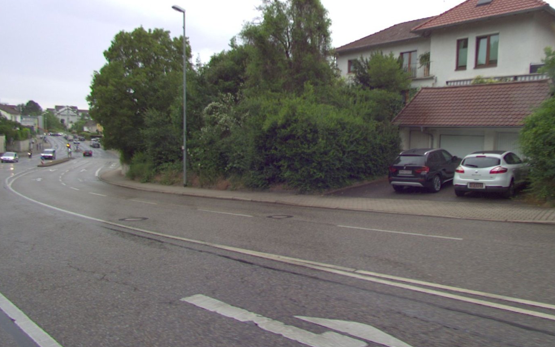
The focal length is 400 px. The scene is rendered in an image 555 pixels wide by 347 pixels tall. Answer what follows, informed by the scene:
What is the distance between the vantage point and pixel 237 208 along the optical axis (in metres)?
13.4

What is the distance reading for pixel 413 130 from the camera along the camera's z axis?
19.9 metres

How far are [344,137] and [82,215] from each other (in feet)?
33.5

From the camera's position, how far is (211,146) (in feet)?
76.1

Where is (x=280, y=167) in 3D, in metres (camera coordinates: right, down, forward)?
(0.20, -0.33, 20.21)

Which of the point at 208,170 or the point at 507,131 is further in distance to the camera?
the point at 208,170

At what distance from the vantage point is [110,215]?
1216 cm

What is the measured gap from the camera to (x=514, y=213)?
10.3m

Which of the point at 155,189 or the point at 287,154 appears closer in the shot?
the point at 287,154

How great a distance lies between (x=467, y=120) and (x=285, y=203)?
28.2 feet

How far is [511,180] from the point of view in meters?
12.3

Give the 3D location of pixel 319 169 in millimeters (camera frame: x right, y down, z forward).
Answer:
(1794, -174, 17023)

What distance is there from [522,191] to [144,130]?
24.1m

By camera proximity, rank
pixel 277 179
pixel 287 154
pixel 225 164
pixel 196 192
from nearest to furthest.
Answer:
pixel 287 154 < pixel 277 179 < pixel 196 192 < pixel 225 164

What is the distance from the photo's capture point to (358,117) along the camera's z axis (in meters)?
17.8

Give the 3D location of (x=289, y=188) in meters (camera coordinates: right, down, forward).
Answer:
(0.57, 0.66, 18.04)

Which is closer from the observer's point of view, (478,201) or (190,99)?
(478,201)

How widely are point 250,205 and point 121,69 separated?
2622cm

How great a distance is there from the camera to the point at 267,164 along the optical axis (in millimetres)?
18966

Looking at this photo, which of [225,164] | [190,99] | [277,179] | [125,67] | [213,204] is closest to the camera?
[213,204]

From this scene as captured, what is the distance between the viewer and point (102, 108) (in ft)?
109

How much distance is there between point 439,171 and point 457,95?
4.82 meters

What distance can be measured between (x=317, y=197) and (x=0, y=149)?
87.4 meters
